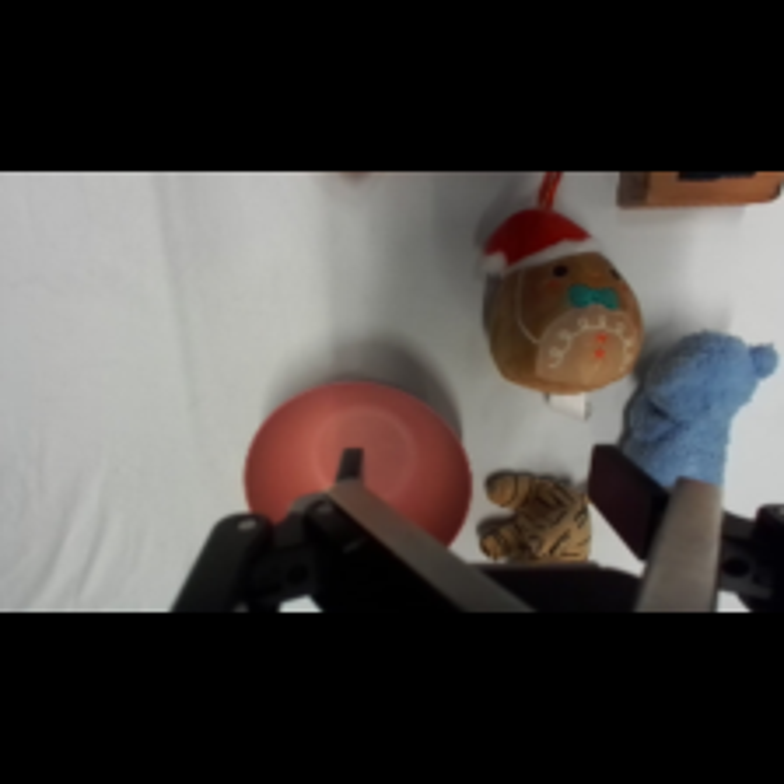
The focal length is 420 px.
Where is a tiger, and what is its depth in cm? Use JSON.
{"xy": [540, 512], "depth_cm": 35.6}
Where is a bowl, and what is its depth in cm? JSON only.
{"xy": [386, 442], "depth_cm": 37.4}
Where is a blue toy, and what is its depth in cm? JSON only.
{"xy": [694, 411], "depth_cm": 30.3}
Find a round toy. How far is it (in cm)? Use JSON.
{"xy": [561, 316], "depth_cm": 26.5}
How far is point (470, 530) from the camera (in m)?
0.402
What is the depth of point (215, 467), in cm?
39.1
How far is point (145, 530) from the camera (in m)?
0.415
